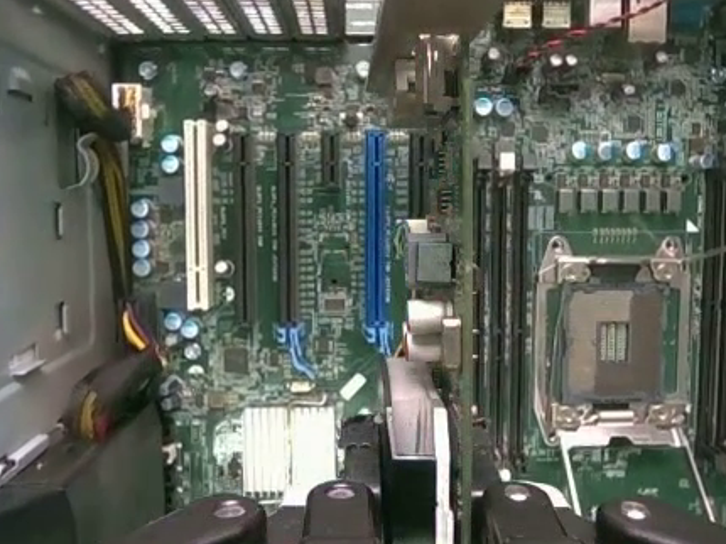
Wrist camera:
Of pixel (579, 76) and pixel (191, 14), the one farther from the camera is pixel (579, 76).
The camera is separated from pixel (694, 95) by 12.3 inches.
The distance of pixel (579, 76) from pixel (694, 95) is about 2.3 inches.
